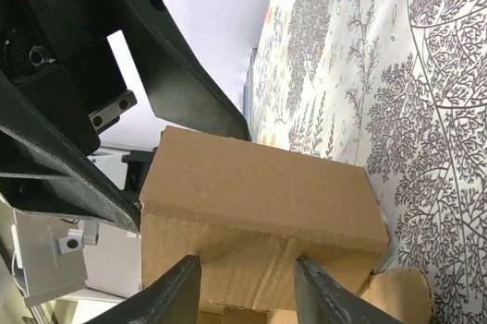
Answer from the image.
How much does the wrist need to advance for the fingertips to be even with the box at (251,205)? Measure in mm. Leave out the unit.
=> 14
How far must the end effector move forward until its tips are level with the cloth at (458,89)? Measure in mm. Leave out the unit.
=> 26
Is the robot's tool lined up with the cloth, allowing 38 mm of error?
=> no
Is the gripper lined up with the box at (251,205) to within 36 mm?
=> yes
